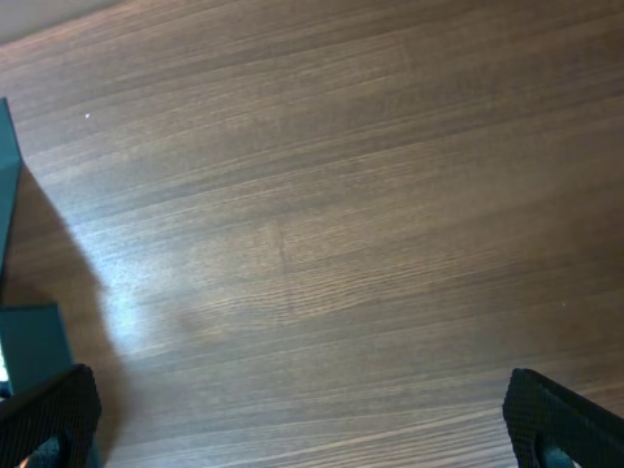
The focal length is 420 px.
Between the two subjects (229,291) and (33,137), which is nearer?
(229,291)

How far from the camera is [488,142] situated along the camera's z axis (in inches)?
15.93

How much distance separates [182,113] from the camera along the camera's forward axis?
441 mm

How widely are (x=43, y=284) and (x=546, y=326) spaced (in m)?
0.503

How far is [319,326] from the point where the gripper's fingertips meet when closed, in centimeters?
31.7

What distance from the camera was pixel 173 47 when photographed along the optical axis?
1.472 feet

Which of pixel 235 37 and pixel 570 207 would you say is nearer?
pixel 570 207

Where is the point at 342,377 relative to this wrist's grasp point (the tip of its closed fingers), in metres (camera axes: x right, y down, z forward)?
(0.031, 0.101, 0.305)

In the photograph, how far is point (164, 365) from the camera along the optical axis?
419mm

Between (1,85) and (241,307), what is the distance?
37.6cm

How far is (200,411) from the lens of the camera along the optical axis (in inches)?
16.20

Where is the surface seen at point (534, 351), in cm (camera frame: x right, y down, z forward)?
(20.2, 10.6, 38.4)

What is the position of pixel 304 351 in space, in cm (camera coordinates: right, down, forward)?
(-0.7, 11.3, 40.6)

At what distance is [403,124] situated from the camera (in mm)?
415

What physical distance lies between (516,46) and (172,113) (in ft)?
1.156

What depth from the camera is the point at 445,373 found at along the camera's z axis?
39.1 cm

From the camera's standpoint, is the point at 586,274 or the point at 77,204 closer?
the point at 586,274

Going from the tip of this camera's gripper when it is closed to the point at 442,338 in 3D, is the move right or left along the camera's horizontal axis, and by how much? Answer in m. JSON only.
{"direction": "right", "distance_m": 0.123}

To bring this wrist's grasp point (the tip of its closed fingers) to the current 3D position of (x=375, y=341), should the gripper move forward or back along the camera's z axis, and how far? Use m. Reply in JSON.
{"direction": "forward", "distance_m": 0.305}

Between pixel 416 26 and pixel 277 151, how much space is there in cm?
18.7

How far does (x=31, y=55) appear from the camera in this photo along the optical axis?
0.467 meters

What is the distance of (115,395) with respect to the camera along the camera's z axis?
1.386ft

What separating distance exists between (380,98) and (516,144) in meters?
0.137

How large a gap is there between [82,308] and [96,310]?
0.016 m

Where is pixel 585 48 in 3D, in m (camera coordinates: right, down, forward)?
(0.260, -0.176, 0.403)
